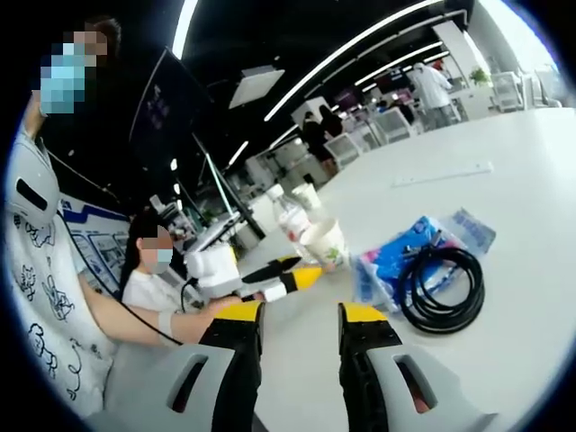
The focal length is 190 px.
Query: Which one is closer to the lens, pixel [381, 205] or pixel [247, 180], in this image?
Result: pixel [381, 205]
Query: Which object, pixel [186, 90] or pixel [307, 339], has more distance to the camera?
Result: pixel [186, 90]
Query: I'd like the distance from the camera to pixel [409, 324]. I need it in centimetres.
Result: 16.4 centimetres
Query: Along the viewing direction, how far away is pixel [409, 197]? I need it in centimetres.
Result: 39.0 centimetres
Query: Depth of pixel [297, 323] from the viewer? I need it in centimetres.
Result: 27.0 centimetres
